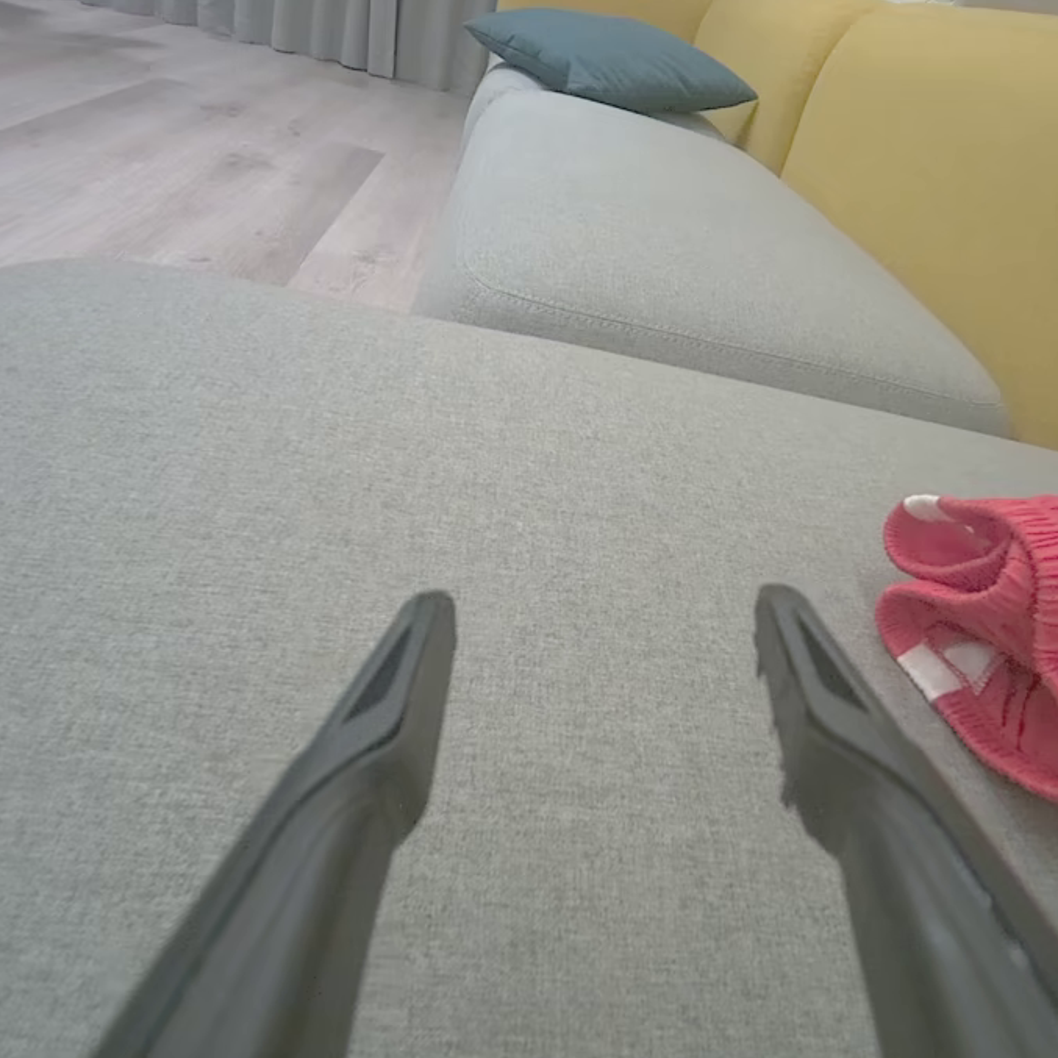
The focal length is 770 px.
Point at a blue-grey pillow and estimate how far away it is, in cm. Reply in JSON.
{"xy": [596, 57], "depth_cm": 148.9}
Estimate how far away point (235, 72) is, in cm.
253.2
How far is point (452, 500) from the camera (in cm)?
28.2
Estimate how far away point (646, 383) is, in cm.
42.6
